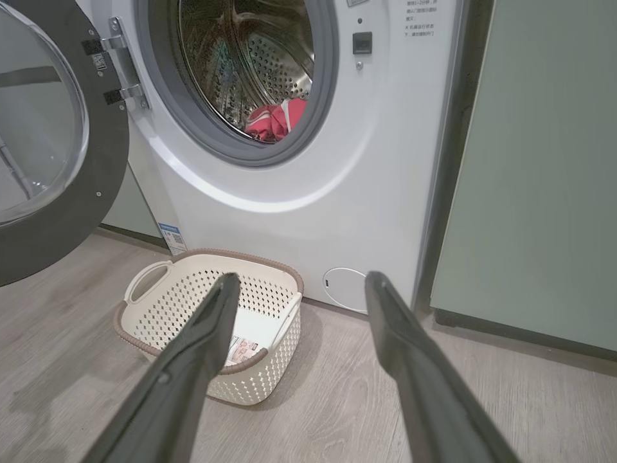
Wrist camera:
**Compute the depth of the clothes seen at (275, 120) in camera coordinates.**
Roughly 603 mm.

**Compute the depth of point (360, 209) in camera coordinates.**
Roughly 510 mm.

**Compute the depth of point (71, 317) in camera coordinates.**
Roughly 759 mm.

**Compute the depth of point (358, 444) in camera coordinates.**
Roughly 470 mm.

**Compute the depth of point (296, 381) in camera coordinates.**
Roughly 569 mm.

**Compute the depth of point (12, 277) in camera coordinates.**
Roughly 467 mm.

